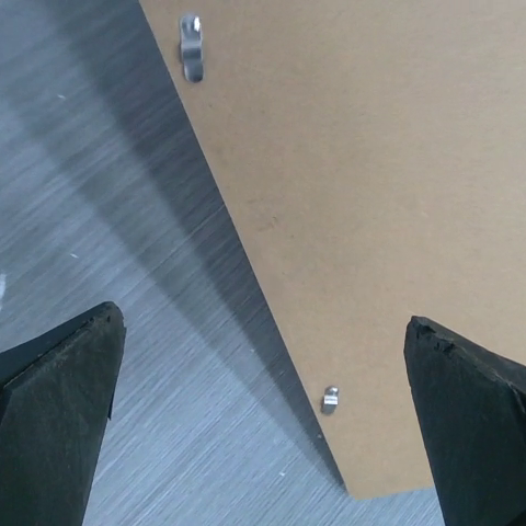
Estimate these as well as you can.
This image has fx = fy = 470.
Does the end effector have to travel left to line up with the small metal clip seen at (190, 26)?
Answer: yes
Please estimate the fingertips' distance from the brown board seen at (475, 152). Roughly is fine.
Answer: 10 cm
What is the depth gap between the gripper fingertips and the small metal clip seen at (190, 26), along the approach direction only? Roughly is fine.
Answer: 8 cm
